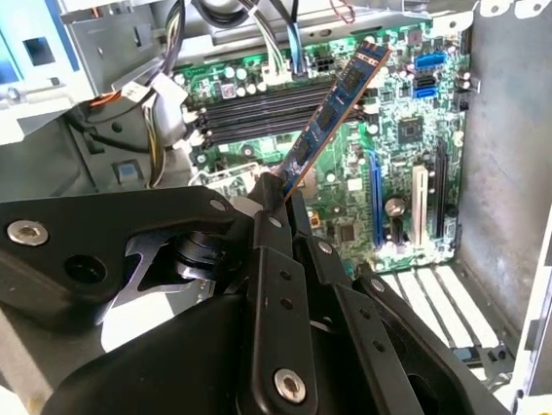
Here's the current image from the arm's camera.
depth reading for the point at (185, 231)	10 centimeters.
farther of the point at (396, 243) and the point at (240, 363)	The point at (396, 243).
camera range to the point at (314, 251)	12 centimeters.
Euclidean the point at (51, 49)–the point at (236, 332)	16 centimeters.
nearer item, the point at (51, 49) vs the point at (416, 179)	The point at (51, 49).
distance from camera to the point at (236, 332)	8 centimeters.
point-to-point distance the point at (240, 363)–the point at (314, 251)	5 centimeters.
